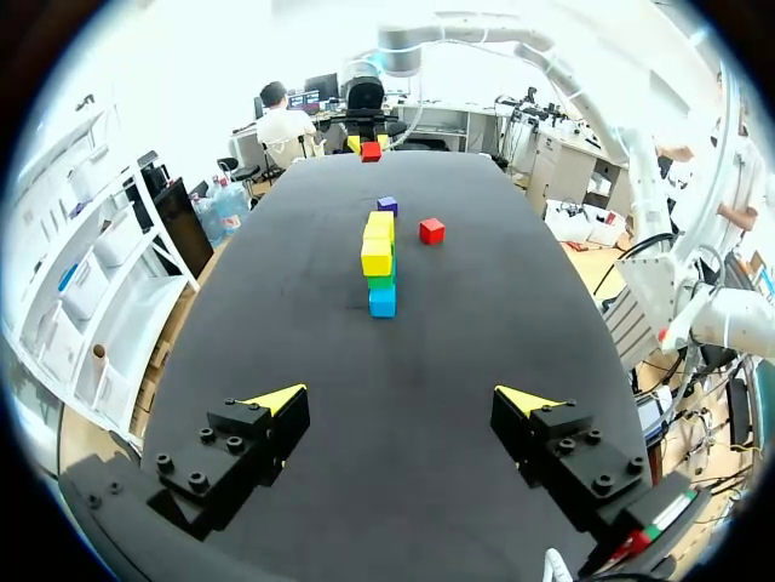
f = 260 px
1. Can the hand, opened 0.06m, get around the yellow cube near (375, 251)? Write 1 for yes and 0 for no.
1
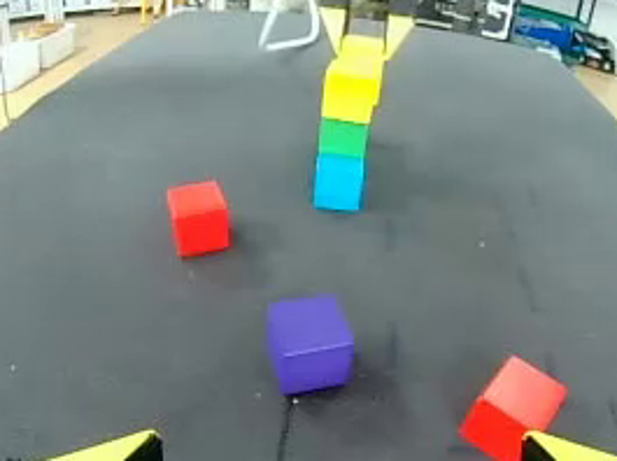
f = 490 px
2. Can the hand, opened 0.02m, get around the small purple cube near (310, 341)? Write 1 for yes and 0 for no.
0
